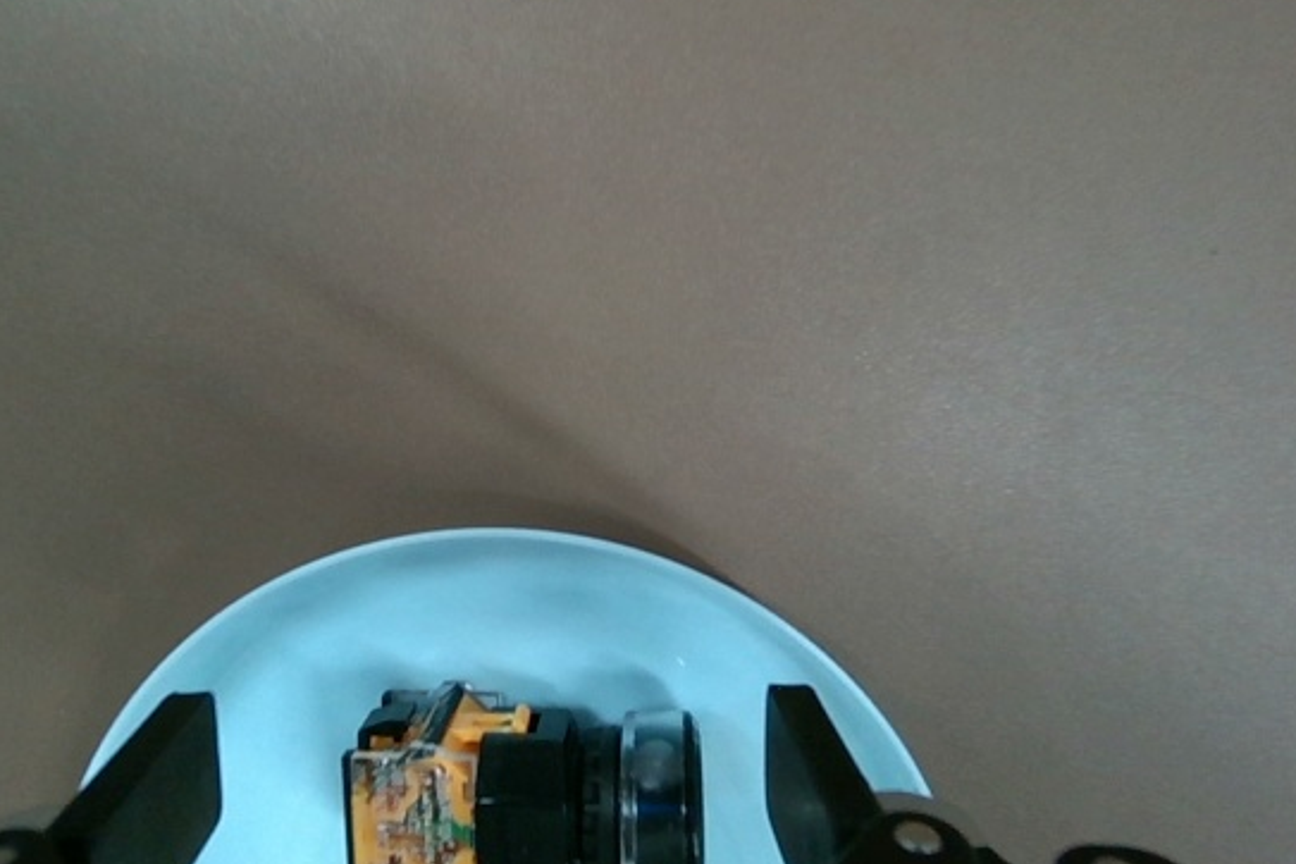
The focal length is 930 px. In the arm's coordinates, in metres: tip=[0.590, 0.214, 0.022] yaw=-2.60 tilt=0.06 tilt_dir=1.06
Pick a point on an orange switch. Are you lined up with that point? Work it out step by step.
Orange switch: pixel (528, 815)
Spot straight below the gripper: (514, 636)
Error right in the picture: about 0.005 m
Error up in the picture: about -0.021 m
Picture right, in the arm's axes = (cos(yaw), sin(yaw)) = (cos(-2.60), sin(-2.60)) = (-0.857, -0.516)
Picture up, in the arm's axes = (-sin(yaw), cos(yaw)) = (0.516, -0.857)
Move = error right * picture right + error up * picture up = 0.005 * (-0.857, -0.516) + (-0.021) * (0.516, -0.857) = (-0.015, 0.015) m
Target = tip + move = (0.590, 0.214) + (-0.015, 0.015) = (0.575, 0.229) m
Distance to move = sqrt((-0.015)^2 + 0.015^2) = 0.021 m
Lined up (within 0.02 m)? 0.021 >= 0.02, so no
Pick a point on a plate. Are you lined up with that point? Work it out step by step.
Plate: pixel (574, 612)
Spot straight below the gripper: (514, 636)
Error right in the picture: about 0.013 m
Error up in the picture: about 0.005 m
Picture right, in the arm's axes = (cos(yaw), sin(yaw)) = (cos(-2.60), sin(-2.60)) = (-0.857, -0.516)
Picture up, in the arm's axes = (-sin(yaw), cos(yaw)) = (0.516, -0.857)
Move = error right * picture right + error up * picture up = 0.013 * (-0.857, -0.516) + 0.005 * (0.516, -0.857) = (-0.009, -0.011) m
Target = tip + move = (0.590, 0.214) + (-0.009, -0.011) = (0.581, 0.203) m
Distance to move = sqrt((-0.009)^2 + (-0.011)^2) = 0.014 m
Lined up (within 0.02 m)? 0.014 < 0.02, so yes
